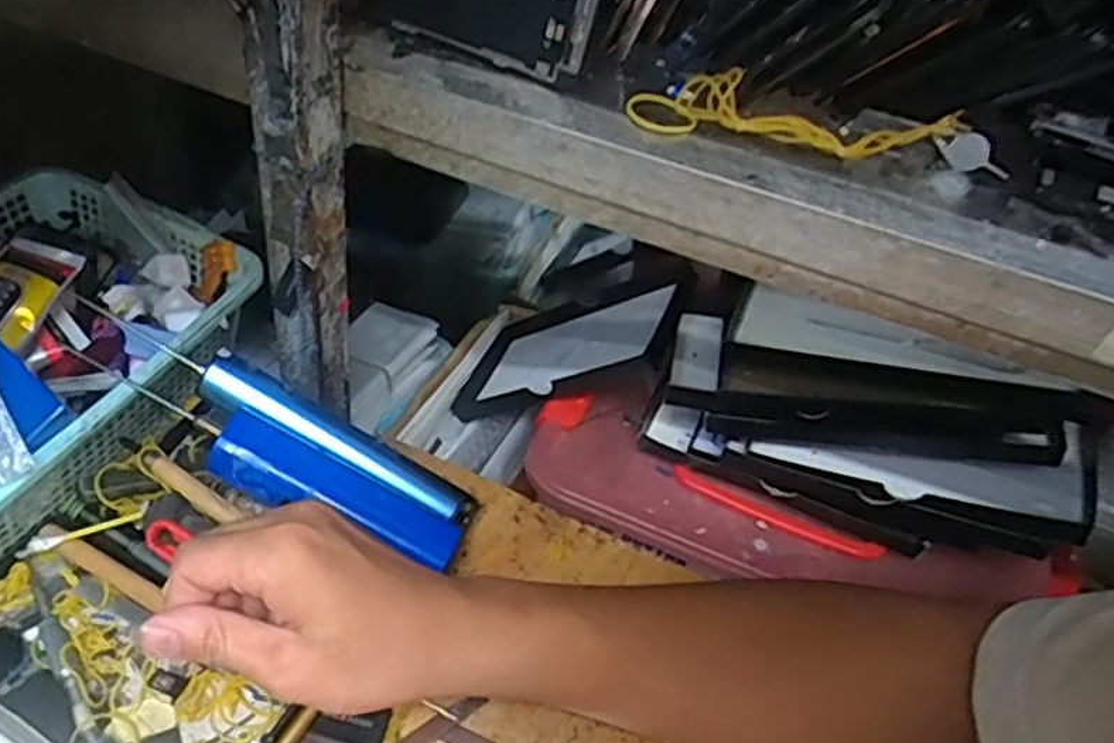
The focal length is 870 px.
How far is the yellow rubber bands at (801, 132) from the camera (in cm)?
35.1
